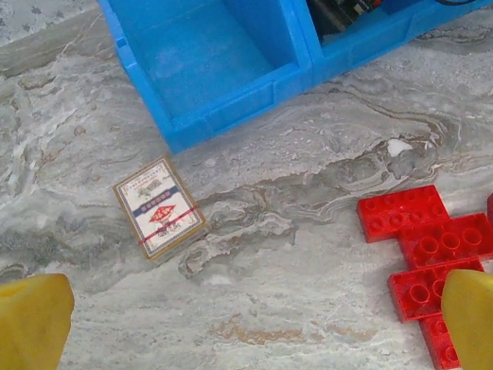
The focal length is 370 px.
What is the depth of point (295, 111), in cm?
38.8
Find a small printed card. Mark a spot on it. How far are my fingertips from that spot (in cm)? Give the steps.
Where the fingertips would meet: pixel (254, 293), depth ≈ 9.3 cm
Small printed card: pixel (164, 214), depth ≈ 32.9 cm
Ahead = object depth − fingertip depth = 32.9 − 9.3 = 23.6 cm
Right of the fingertips ≈ -7.7 cm
Down from the fingertips ≈ 1.8 cm
Distance = √(ahead² + right² + down²) = √(23.6² + (-7.7)² + 1.8²) = 24.9 cm
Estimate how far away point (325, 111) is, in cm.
38.2
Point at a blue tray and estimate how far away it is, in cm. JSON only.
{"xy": [202, 2], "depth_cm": 49.3}
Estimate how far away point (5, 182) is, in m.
0.401
